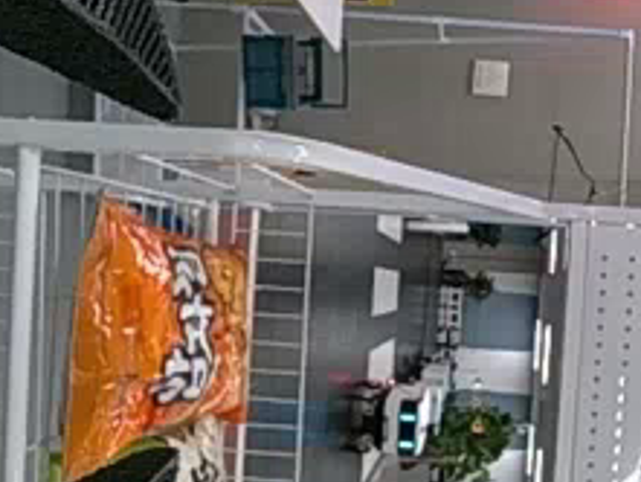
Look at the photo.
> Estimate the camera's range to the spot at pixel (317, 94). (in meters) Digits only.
1.96
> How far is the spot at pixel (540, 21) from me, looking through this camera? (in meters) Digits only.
2.17
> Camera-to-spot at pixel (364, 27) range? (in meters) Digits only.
2.35
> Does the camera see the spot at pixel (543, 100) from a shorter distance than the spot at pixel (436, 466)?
yep
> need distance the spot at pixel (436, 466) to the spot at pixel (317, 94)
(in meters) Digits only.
7.16
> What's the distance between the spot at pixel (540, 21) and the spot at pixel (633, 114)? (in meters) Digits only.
0.47
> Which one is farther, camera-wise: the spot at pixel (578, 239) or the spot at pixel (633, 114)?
spot at pixel (633, 114)
